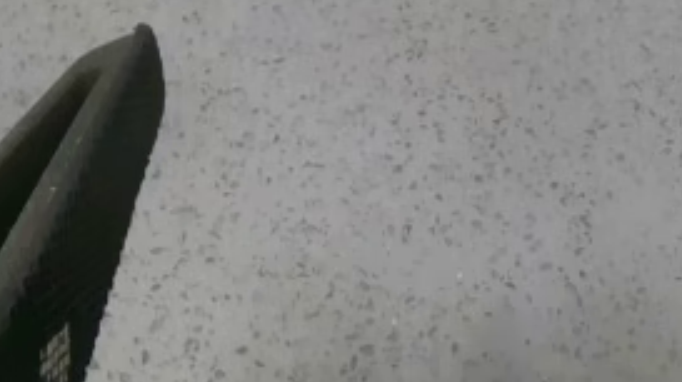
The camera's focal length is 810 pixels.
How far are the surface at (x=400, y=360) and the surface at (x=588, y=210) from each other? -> The real-world distance between the surface at (x=400, y=360) and the surface at (x=588, y=210) is approximately 9.2 centimeters.
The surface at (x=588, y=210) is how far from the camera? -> The distance between the camera and the surface at (x=588, y=210) comes out to 29.7 centimeters.
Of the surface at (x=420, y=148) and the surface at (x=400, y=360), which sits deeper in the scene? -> Given the surface at (x=420, y=148) and the surface at (x=400, y=360), the farther one from the lens is the surface at (x=420, y=148).
